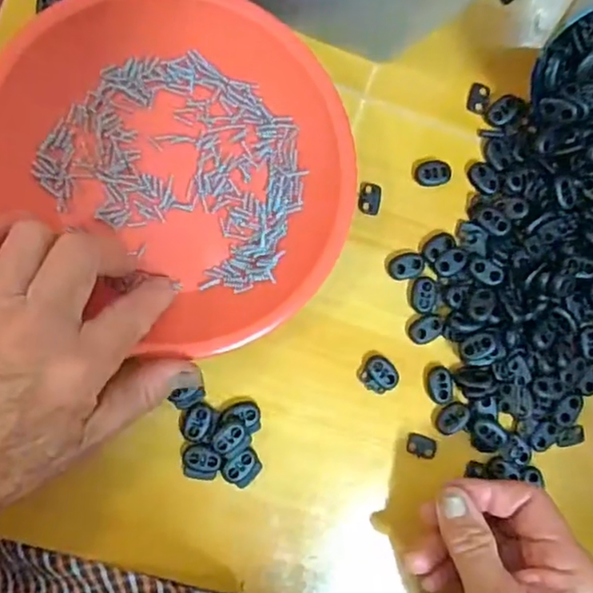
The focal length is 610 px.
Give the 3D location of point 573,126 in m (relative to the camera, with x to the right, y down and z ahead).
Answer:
(0.159, -0.097, 0.348)

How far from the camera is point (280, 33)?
33.4 centimetres

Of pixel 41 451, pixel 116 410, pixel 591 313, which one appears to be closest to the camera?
pixel 41 451

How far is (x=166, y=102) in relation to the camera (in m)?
0.338

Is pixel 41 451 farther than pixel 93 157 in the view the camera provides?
No

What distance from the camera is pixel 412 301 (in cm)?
35.9

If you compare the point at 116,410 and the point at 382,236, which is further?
the point at 382,236

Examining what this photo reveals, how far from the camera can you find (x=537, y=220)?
362 millimetres

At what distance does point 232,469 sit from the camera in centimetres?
33.6

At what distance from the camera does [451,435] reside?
36.1 centimetres

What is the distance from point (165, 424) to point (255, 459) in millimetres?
54

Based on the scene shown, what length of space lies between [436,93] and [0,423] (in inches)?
11.81

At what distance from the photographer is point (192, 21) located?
1.102 ft

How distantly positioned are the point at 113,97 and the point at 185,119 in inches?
1.57

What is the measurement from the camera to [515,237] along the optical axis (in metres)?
0.364

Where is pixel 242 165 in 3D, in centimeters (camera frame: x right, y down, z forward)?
(-3.1, -7.5, 34.4)

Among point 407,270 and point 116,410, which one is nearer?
point 116,410

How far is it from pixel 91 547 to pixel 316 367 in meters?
0.158

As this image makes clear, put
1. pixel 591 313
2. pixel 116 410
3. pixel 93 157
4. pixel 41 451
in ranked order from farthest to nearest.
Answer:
pixel 591 313 > pixel 93 157 > pixel 116 410 > pixel 41 451

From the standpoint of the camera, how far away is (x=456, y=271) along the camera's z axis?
1.177ft

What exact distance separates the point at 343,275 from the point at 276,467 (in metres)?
0.117

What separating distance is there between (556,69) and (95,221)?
268 millimetres

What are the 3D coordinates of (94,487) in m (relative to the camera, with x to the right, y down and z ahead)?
(-0.110, 0.104, 0.331)
